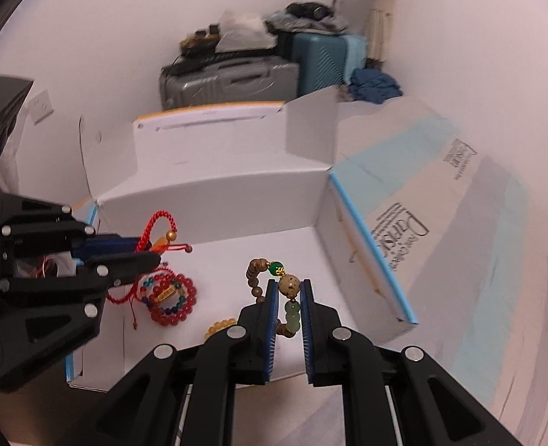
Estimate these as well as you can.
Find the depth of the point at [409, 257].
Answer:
14.7 inches
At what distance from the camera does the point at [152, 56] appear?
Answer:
22.6 inches
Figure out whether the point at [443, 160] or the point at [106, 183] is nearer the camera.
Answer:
the point at [106, 183]
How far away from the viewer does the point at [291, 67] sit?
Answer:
26.3 inches
